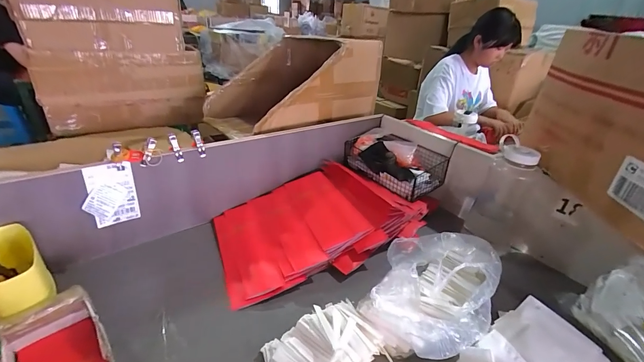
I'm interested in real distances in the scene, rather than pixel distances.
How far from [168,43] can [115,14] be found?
0.17 m

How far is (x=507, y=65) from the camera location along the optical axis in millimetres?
1667

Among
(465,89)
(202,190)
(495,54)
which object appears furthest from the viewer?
(465,89)

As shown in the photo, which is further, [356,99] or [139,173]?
[356,99]

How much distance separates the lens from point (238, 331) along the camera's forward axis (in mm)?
515

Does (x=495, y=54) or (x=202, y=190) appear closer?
(x=202, y=190)

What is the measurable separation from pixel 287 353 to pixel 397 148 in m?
0.62

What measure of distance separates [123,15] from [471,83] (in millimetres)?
1500

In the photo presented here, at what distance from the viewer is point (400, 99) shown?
236.4 centimetres

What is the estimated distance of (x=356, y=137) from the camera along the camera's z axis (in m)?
0.95

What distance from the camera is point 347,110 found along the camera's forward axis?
99.0 cm

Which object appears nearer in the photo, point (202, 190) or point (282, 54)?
point (202, 190)

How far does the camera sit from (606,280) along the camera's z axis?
552mm

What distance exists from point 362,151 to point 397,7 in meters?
1.83

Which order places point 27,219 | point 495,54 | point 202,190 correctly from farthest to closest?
point 495,54
point 202,190
point 27,219

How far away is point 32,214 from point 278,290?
0.45 metres

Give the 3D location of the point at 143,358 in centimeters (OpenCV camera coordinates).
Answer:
(-27.5, 27.4, 46.7)

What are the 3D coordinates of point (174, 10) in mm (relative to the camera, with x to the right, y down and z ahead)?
(-542, -628, 1119)

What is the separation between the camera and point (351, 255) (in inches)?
26.03

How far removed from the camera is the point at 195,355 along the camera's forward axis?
47.8cm

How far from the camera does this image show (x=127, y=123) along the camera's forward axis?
115.2 cm

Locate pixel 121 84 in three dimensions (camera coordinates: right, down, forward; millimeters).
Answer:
(-726, -351, 1099)

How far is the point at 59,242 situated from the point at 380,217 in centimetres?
65.3
